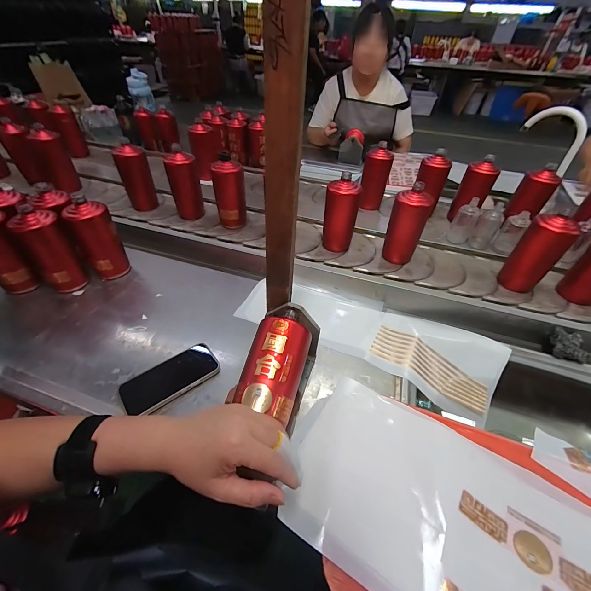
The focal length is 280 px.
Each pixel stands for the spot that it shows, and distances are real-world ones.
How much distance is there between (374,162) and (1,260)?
36.73 inches

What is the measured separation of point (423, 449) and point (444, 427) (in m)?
0.047

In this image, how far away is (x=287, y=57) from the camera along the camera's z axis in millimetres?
271

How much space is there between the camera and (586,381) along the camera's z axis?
558 mm

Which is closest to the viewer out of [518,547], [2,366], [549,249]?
[518,547]

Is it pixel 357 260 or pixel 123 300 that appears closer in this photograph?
pixel 123 300

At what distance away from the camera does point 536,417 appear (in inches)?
22.90

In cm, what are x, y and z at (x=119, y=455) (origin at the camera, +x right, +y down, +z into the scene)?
(-16.9, 15.4, 27.4)

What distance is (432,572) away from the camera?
336 millimetres

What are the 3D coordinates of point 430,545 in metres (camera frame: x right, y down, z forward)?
(0.167, 0.309, 0.352)

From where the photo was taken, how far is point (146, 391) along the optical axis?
464 mm

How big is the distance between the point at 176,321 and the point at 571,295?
0.882 metres

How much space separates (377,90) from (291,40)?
4.140 feet

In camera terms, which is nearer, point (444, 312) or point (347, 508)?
point (347, 508)

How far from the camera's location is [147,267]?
27.22 inches

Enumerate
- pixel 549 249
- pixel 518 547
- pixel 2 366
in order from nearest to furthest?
pixel 518 547, pixel 2 366, pixel 549 249

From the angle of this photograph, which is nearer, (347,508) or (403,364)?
(347,508)

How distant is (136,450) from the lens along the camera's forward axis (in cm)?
27.6

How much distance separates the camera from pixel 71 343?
0.544 meters

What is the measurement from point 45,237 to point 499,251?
105.8 cm

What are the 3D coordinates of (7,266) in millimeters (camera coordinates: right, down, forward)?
(-594, -60, 586)

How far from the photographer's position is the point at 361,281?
2.273 ft

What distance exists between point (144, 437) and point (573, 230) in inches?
31.62
